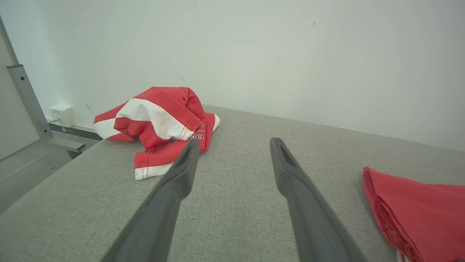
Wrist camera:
The garment at (162,115) lies at a distance from the small white box at (62,112) of about 81.9 cm.
The small white box sits 74.6 cm from the camera.
The real-world width of the small white box is close to 9.2 cm.
